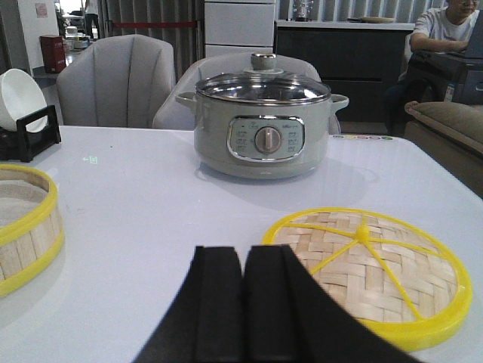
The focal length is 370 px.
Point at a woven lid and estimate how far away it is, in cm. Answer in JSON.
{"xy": [373, 273], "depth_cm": 36.5}
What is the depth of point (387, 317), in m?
0.328
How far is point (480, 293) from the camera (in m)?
0.393
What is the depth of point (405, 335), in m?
0.315
